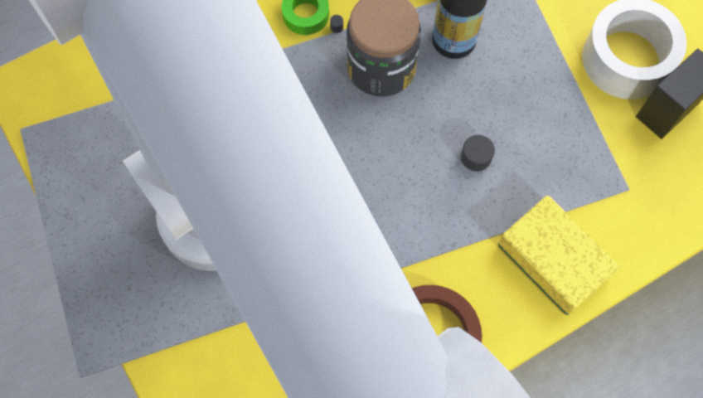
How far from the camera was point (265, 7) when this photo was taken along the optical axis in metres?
1.056

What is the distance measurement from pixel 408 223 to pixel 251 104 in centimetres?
63.9

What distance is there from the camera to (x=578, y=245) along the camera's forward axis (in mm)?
908

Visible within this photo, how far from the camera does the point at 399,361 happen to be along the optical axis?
339 mm

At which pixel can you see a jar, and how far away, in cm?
(382, 46), 91.6 cm

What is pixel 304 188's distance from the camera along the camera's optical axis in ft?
1.091

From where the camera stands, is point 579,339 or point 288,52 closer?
point 288,52

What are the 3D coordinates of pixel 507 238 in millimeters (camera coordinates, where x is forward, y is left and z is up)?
(911, -164, -41)

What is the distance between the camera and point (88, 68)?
3.370ft

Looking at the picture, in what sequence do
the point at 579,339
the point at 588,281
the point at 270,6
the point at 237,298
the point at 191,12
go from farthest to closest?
1. the point at 579,339
2. the point at 270,6
3. the point at 588,281
4. the point at 237,298
5. the point at 191,12

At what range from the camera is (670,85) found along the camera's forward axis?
93.1 centimetres

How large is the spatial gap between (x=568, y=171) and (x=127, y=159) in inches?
19.08

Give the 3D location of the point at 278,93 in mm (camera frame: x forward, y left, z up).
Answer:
(336, 28, 41)

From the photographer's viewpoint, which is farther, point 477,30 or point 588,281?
point 477,30

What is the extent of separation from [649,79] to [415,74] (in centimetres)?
26.3

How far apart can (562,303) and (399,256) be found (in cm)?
17.9

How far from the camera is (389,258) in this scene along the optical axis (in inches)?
13.93

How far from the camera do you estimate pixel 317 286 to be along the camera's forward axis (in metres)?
0.332
